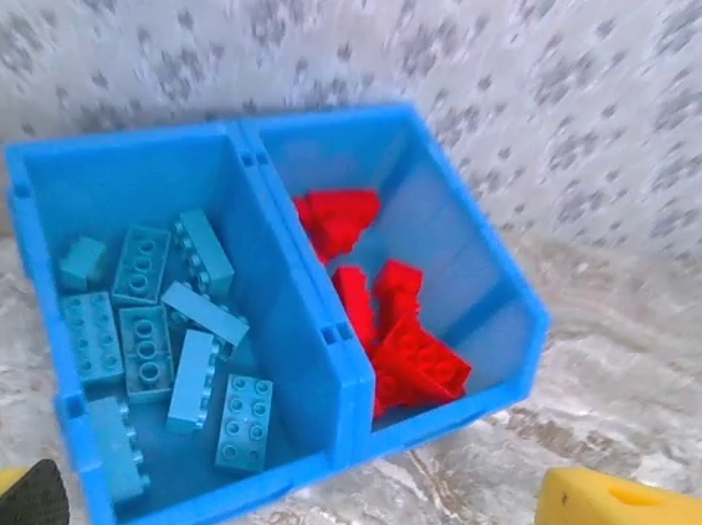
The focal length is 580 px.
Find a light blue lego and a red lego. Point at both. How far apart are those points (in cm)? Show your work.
Light blue lego: pixel (247, 400), depth: about 39.3 cm
Red lego: pixel (349, 281), depth: about 45.2 cm
Gap in the image plane: about 11.1 cm
Depth gap = 45.2 - 39.3 = 5.9 cm
Straight-line distance = sqrt(gap in the image plane^2 + depth gap^2) = sqrt(11.1^2 + 5.9^2) = 12.6 cm
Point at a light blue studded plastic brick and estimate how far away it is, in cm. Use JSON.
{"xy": [89, 312], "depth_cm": 39.7}
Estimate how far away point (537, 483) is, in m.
0.444
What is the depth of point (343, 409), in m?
0.326
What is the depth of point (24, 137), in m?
0.485
